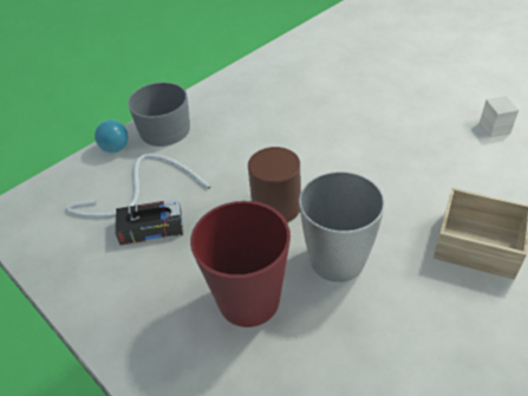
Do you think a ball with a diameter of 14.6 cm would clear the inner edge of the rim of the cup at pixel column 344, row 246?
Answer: No.
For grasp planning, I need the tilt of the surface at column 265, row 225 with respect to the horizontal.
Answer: 82°.
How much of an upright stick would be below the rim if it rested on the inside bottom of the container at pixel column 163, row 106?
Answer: 4.8 cm.
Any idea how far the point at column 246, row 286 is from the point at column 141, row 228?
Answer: 18.7 cm.
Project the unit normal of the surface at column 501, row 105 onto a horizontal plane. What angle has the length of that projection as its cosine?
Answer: 89°.
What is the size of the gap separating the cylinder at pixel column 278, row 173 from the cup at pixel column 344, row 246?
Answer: 3.6 cm.
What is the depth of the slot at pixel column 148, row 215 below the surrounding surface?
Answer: 1.0 cm.
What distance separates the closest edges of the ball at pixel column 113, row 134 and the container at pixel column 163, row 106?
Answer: 1.3 cm.
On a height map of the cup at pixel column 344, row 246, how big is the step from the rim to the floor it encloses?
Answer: 8.7 cm.
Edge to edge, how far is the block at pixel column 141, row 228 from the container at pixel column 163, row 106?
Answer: 12.0 cm.
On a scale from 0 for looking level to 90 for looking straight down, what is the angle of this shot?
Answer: 46°.
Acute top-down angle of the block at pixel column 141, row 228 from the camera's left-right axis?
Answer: 10°.
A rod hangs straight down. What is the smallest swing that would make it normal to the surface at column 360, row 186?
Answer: 87°.
